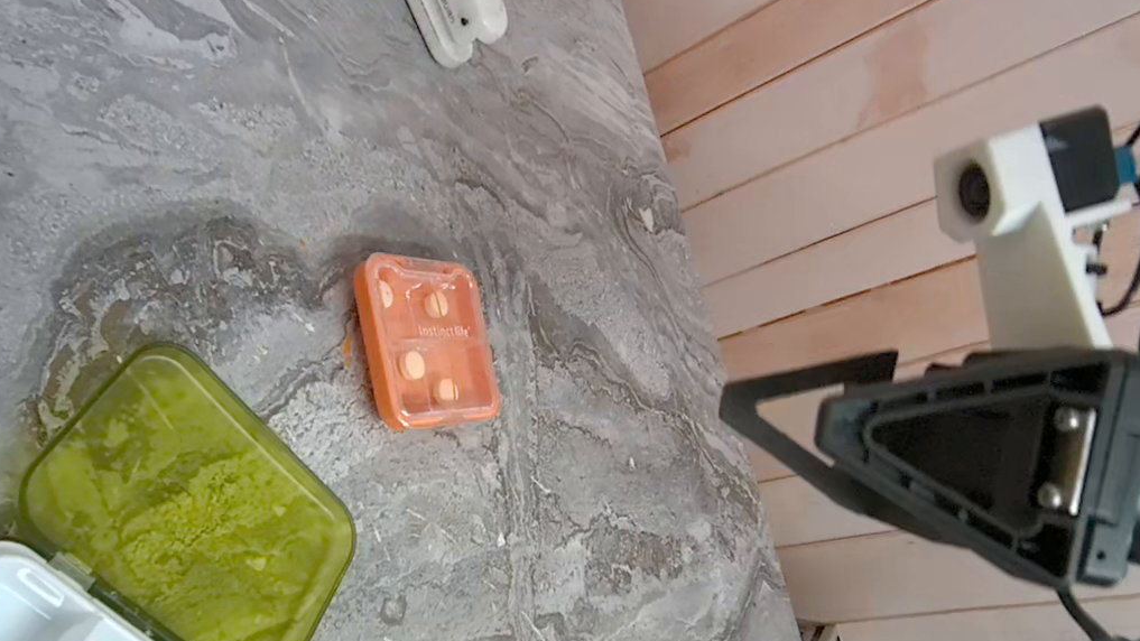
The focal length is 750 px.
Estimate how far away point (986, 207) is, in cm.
26.6
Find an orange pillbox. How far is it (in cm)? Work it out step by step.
Location: (418, 302)
Edge pixels: (411, 257), (442, 425)
Size in the image = sqrt((442 - 411)^2 + (425 - 257)^2) = 171 px
Actual size: about 6.8 cm
Distance = focal length * actual size / size in the image = 750 * 6.8 / 171 = 29.8 cm
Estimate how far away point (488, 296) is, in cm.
38.9
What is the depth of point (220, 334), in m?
0.262
